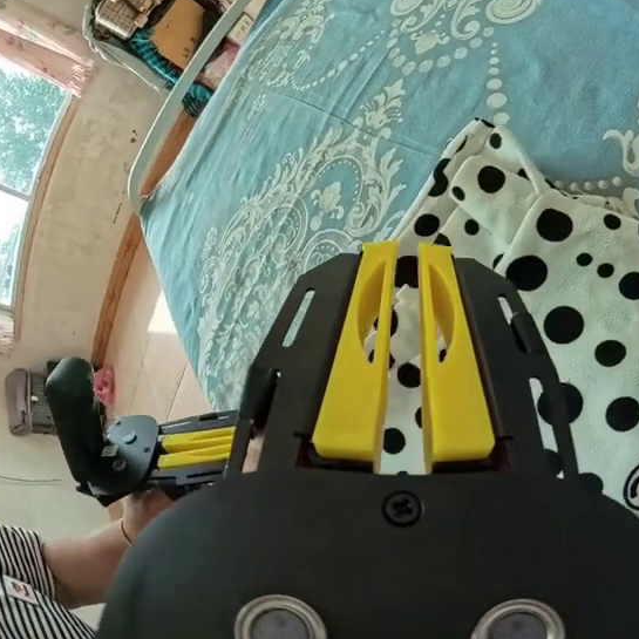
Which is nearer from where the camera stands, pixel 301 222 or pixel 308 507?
pixel 308 507

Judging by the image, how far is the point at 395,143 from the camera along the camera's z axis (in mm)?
392

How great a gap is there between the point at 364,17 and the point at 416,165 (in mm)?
431

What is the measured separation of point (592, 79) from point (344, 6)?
24.32 inches

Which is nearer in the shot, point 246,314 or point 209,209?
point 246,314

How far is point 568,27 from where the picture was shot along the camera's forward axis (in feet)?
0.694

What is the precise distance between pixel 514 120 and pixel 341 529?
0.399 meters

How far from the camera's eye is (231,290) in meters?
0.620

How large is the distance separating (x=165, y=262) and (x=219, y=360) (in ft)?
1.419

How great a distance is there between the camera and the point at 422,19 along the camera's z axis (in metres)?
0.375

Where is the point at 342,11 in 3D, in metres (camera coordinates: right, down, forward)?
(0.008, -0.681, 0.530)

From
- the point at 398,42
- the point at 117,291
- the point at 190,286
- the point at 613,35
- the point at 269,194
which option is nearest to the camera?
the point at 613,35

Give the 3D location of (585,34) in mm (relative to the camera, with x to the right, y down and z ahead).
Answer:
(299, -331, 197)

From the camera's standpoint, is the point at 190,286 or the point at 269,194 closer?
the point at 269,194

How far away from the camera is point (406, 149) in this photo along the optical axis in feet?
1.242

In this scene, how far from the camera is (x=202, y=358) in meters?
0.665

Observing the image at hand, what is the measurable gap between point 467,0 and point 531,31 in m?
0.155

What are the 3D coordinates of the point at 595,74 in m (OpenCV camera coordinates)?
(0.289, -0.261, 0.200)

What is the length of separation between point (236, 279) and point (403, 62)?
1.561 ft

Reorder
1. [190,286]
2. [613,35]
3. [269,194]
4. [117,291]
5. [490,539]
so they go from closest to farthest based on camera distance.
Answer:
[490,539] < [613,35] < [269,194] < [190,286] < [117,291]

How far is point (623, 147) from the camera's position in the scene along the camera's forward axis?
19.1cm

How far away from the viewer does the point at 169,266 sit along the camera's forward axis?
2.834 ft

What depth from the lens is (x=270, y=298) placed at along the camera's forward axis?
534 mm
